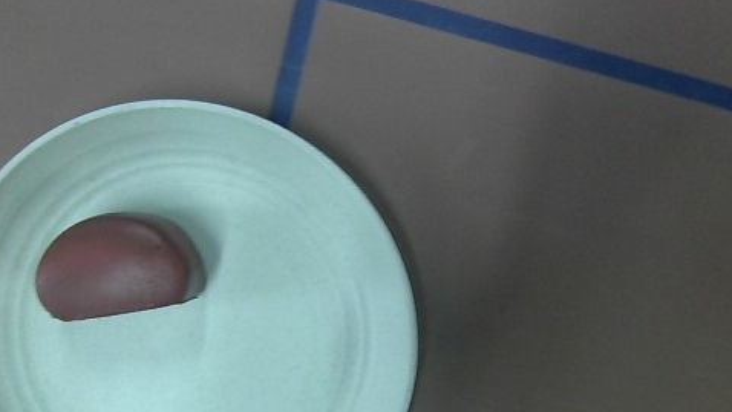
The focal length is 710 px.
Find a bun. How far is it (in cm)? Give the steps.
Position in the image: (117, 265)
Edges: (36, 277), (193, 251)
Apparent span = √((193 − 36)² + (277 − 251)²) = 159 px
Physical span ≈ 6.3 cm
Depth = focal length × physical span ÷ apparent span = 710 × 6.3 ÷ 159 = 28.1 cm
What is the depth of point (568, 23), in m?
0.313
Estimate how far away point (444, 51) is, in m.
0.313
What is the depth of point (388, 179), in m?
0.318
